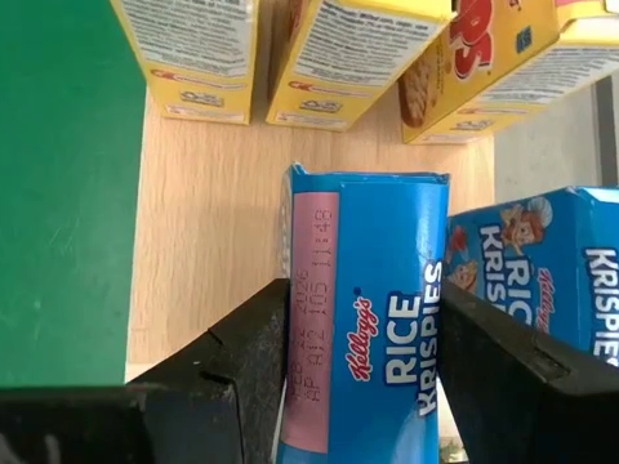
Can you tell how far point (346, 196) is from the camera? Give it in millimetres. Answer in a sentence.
Along the camera's viewing axis, point (346, 196) is 88 millimetres out.

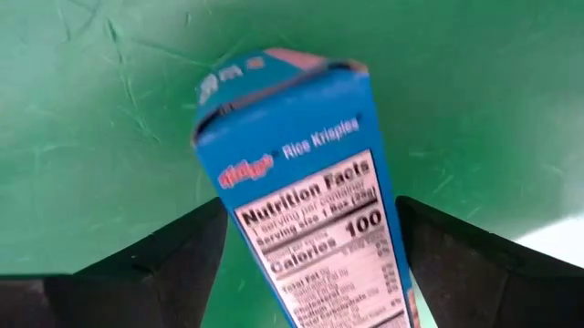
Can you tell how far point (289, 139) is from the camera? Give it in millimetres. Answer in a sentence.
Along the camera's viewing axis, point (289, 139) is 70 millimetres out.

